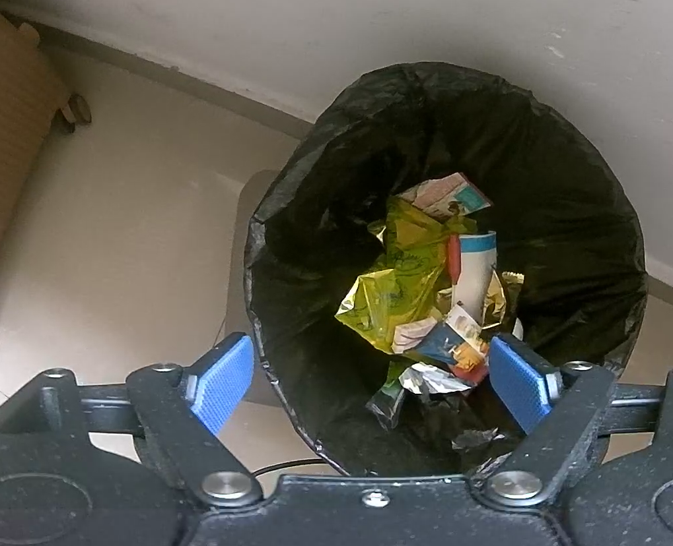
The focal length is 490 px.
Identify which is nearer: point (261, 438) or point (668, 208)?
point (668, 208)

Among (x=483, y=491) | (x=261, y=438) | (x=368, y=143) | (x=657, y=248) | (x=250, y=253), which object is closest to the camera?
(x=483, y=491)

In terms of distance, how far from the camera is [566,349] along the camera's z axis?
377 mm

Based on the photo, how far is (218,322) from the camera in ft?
2.314

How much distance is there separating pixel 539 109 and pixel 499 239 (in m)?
0.159

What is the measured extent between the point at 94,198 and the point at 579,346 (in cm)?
69.8

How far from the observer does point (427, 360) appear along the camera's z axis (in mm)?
432

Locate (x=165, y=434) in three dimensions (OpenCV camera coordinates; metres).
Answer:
(-0.029, 0.027, 0.076)

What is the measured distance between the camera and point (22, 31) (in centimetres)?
50.6

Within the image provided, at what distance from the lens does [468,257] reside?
0.430 meters

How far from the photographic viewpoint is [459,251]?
0.426 metres

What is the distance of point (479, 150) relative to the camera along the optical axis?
390 millimetres

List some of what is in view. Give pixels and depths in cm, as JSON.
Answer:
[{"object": "trash", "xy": [431, 289], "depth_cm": 43.1}, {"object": "black bag", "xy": [563, 210], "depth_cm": 37.3}]

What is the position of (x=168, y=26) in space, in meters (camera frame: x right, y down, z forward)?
(-0.206, -0.286, 0.510)

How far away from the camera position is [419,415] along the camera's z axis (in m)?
0.415

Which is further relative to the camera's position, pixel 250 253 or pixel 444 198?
pixel 444 198

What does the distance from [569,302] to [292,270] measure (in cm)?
23.4

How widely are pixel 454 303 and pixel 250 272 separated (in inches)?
7.98
